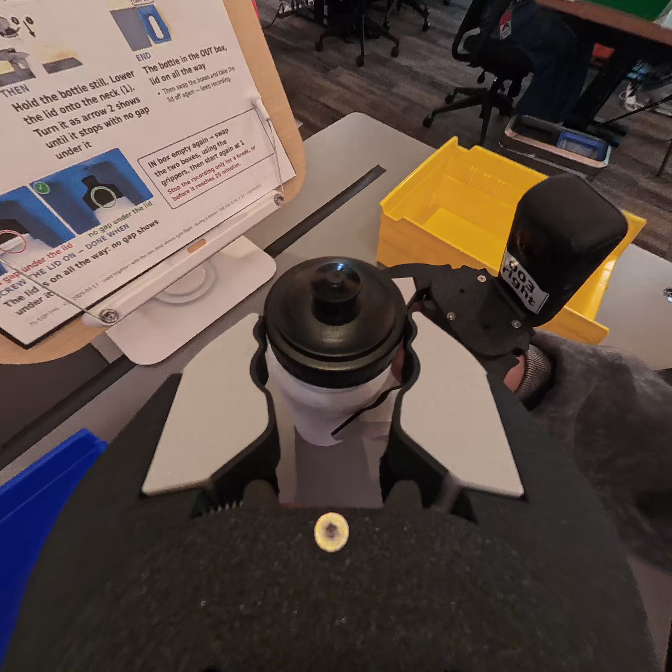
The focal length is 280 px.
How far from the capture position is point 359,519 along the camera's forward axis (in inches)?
2.00

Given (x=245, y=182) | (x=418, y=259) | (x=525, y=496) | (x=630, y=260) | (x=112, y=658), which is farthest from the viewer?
(x=630, y=260)

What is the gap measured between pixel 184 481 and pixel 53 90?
0.895 feet

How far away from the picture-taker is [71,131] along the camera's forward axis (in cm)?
19.3

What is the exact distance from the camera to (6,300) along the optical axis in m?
0.190

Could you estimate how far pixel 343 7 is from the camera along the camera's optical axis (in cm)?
239.4

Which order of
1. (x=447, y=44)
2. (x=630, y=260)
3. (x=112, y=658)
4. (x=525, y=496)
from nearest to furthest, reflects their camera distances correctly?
1. (x=112, y=658)
2. (x=525, y=496)
3. (x=630, y=260)
4. (x=447, y=44)

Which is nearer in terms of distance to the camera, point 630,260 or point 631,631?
point 631,631

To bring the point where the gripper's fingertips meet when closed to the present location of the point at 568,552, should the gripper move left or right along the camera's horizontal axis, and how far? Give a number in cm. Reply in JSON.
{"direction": "right", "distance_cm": 4.2}

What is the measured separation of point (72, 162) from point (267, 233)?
0.883ft

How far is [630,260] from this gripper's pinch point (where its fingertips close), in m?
0.605

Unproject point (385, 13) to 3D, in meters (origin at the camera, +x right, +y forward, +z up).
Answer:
(0.449, 2.555, 2.919)

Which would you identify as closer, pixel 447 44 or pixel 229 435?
pixel 229 435

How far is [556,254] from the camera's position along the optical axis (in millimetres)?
133

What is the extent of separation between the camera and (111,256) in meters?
0.222

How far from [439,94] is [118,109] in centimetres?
265.4

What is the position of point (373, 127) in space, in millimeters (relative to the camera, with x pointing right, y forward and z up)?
(81, 615, 454)

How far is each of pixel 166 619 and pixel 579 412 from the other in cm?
32.6

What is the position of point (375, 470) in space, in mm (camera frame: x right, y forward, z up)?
(43, 302, -145)

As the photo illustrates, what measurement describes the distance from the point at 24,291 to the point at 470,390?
28.2cm

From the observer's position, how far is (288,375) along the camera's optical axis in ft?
0.454

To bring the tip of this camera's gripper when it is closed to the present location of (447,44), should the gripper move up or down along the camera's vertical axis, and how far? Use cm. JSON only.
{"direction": "up", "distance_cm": 261.7}

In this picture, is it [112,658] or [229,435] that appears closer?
[112,658]

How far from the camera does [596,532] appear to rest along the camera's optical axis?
0.172 ft

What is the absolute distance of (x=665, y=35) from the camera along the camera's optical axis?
0.922 m

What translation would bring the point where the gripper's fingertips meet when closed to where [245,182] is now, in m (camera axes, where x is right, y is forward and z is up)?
(-0.089, 0.138, 0.144)

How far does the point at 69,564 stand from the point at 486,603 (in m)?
0.068
